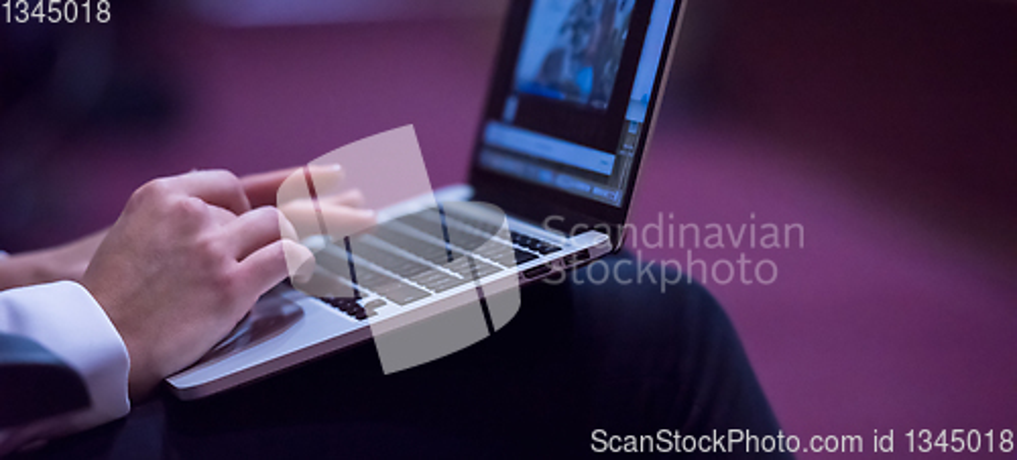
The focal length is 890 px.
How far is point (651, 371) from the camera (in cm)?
36.5
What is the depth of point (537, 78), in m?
0.465
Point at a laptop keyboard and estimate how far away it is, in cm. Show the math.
Pixel: (422, 259)
Edge pixels: (322, 298), (558, 247)
Size in pixels = sqrt((558 - 322)^2 + (298 - 247)^2) = 241 px
Physical size ≈ 10.5 cm
Distance from the camera = focal length * physical size / size in pixels = 890 * 10.5 / 241 = 38.8 cm
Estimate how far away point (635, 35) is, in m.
0.404
